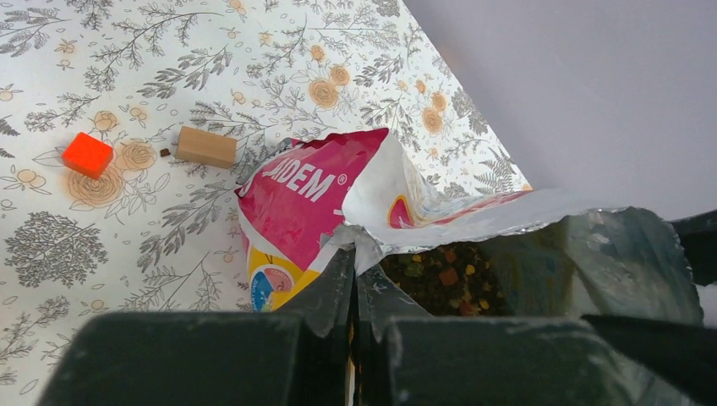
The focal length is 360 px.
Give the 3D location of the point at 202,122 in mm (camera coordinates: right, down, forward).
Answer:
(-159, -85, 365)

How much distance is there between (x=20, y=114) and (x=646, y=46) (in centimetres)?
68.1

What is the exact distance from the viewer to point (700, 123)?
19.16 inches

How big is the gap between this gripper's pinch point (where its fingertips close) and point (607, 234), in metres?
0.127

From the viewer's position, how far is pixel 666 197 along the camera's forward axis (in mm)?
573

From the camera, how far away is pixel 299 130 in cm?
42.4

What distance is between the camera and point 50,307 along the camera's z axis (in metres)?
0.273

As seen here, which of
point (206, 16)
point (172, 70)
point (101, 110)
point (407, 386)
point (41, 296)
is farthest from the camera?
point (206, 16)

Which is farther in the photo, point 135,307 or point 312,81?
point 312,81

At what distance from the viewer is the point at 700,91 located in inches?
18.33

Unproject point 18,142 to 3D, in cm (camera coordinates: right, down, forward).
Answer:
(-27.0, -5.1, 28.4)

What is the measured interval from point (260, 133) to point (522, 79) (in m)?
0.431

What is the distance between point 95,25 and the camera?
0.332m

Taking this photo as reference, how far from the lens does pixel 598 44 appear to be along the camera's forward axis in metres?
0.493

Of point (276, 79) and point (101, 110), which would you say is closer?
point (101, 110)

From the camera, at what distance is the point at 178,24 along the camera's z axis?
1.225 feet

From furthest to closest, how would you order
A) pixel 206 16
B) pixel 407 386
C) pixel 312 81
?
pixel 312 81, pixel 206 16, pixel 407 386

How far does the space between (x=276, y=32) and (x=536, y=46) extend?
0.380 metres

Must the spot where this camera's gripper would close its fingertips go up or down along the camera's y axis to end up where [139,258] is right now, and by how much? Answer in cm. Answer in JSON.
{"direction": "down", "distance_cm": 2.6}

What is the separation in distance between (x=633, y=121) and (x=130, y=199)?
2.141 ft

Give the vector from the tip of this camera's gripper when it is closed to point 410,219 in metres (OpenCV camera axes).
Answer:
(0.026, -0.013, 0.027)

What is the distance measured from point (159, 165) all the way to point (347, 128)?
221 millimetres

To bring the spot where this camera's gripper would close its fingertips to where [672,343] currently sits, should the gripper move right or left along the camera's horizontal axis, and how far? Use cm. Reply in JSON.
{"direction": "right", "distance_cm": 11.5}

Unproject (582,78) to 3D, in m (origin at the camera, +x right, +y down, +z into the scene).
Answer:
(0.327, -0.190, 0.531)

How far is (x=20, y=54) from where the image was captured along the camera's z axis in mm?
298

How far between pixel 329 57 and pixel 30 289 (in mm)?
386

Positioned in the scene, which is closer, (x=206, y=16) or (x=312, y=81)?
(x=206, y=16)
